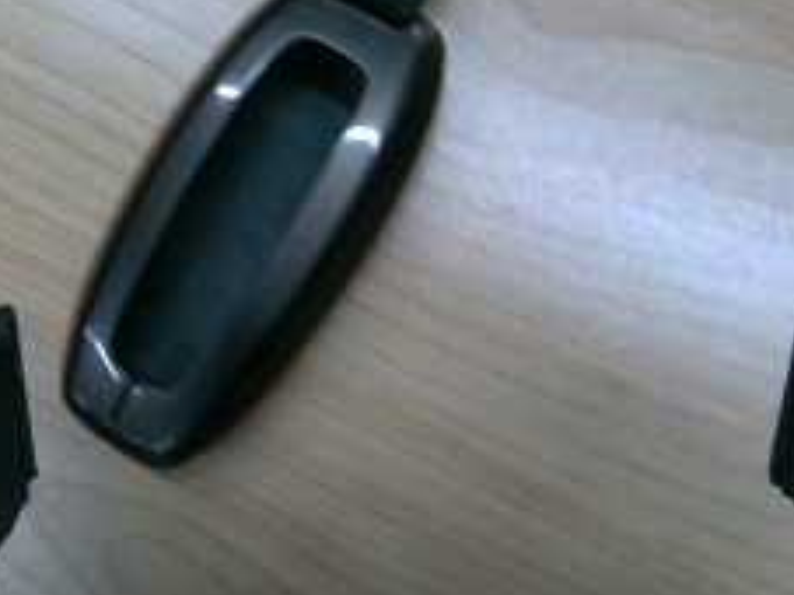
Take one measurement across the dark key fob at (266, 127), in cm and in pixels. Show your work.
Actual span ≈ 3.8 cm
Opposite edges: (197, 88), (394, 201)
Apparent span = √((394 - 197)² + (201 - 88)²) = 227 px
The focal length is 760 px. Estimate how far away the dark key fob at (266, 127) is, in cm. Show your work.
Depth = focal length × actual span / apparent span = 760 × 3.8 / 227 = 12.7 cm
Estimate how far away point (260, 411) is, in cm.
13.9
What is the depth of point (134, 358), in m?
0.127
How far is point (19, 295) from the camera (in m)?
0.146
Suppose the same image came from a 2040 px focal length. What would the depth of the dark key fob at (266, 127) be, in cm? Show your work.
Depth = focal length × actual span / apparent span = 2040 × 3.8 / 227 = 34.1 cm
